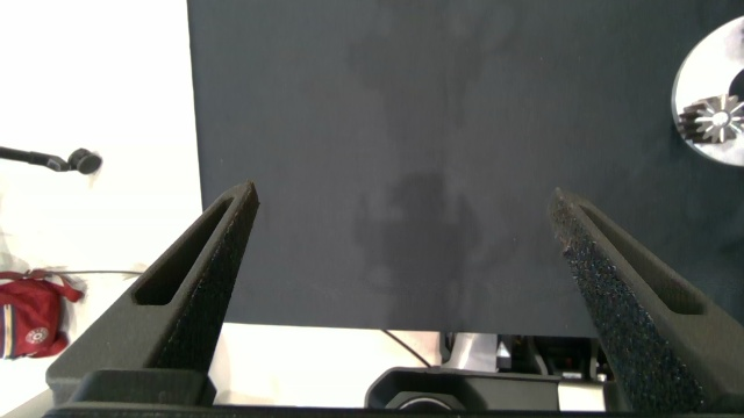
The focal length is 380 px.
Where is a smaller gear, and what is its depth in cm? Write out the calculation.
Position in the image: (712, 120)
Edges: (710, 98), (710, 142)
Apparent size = 142 - 98 = 44 px
Actual size ≈ 4.1 cm
Depth = focal length * actual size / apparent size = 380 * 4.1 / 44 = 35.4 cm
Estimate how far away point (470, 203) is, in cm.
42.3
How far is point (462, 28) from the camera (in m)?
0.40
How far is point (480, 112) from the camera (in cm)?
41.1
